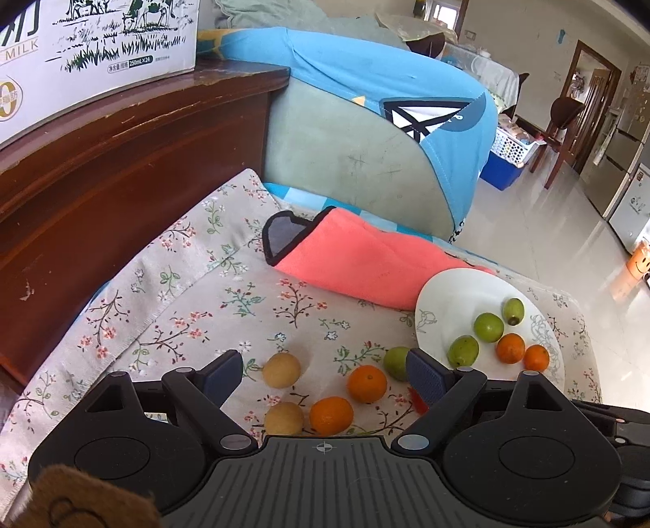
What depth does the camera see pixel x=345, y=100 at?
35.8 cm.

How far is pixel x=185, y=131 from me, looking through this camera?
25.5 cm.

distance from camera to pixel x=556, y=275?
106.3 cm.

